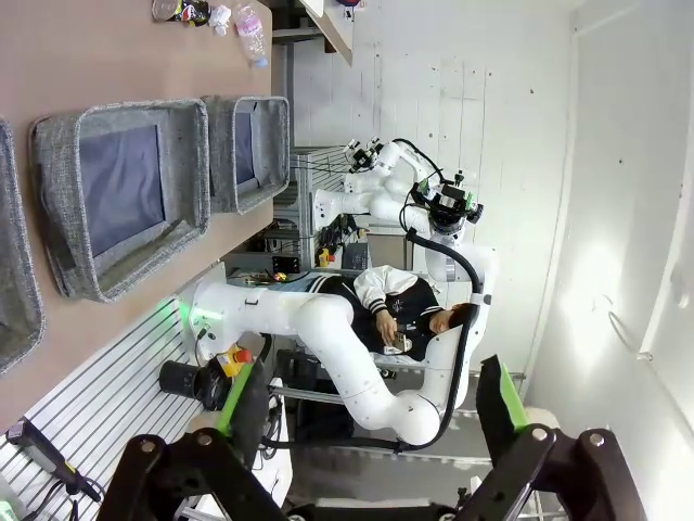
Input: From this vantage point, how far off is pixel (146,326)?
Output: 0.782 m.
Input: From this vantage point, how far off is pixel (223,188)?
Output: 0.685 m.
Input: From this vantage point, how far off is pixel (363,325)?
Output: 1.896 m.
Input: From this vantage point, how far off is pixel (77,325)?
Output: 0.425 m.
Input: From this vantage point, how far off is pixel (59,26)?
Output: 0.308 m.
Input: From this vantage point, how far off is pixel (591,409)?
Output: 2.295 m.
